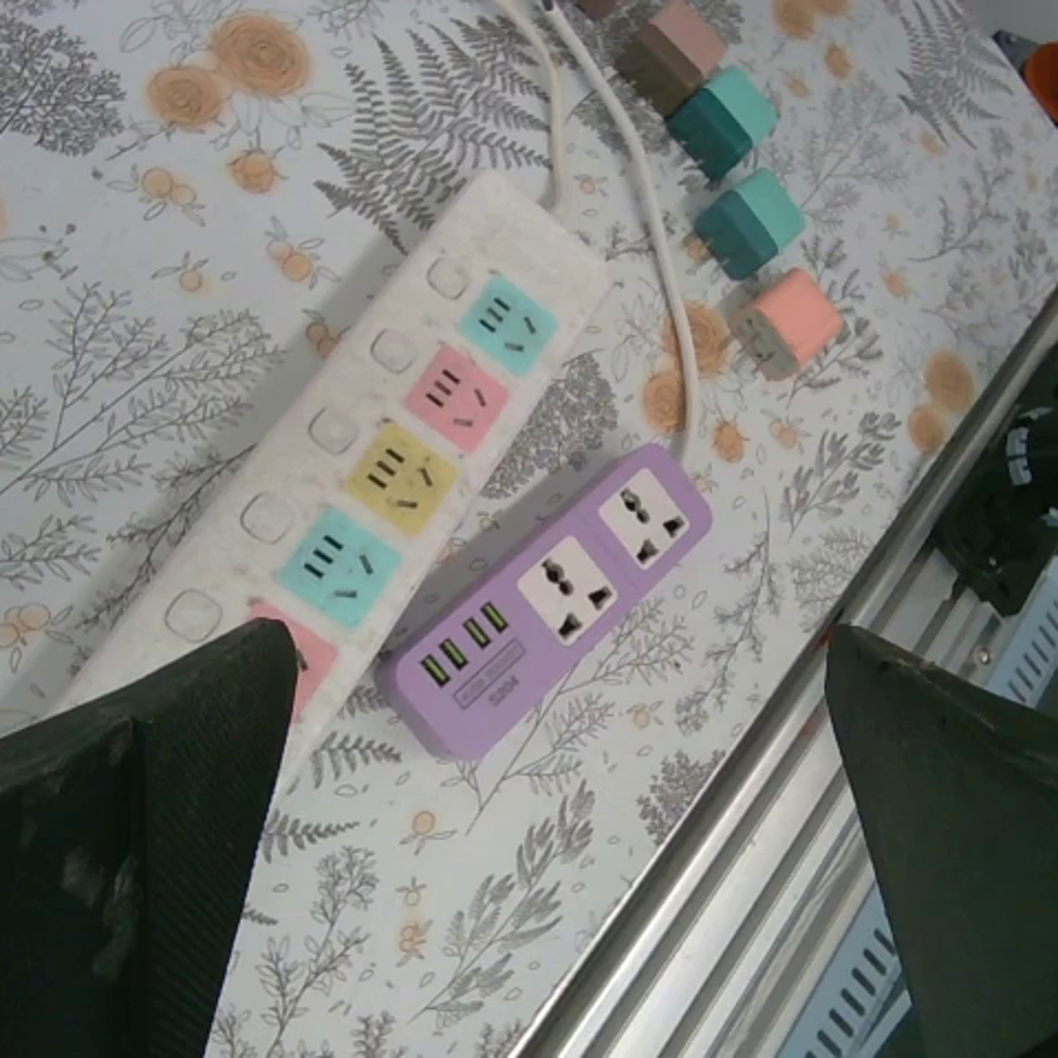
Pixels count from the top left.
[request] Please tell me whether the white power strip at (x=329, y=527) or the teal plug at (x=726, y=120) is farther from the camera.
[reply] The more distant is the teal plug.
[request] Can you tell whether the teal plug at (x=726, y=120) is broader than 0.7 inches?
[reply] Yep.
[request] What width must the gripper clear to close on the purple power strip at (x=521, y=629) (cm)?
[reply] About 4.9 centimeters across.
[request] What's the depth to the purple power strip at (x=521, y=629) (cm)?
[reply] 33.9 centimeters.
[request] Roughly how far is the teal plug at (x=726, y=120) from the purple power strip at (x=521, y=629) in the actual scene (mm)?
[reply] About 292 millimeters.
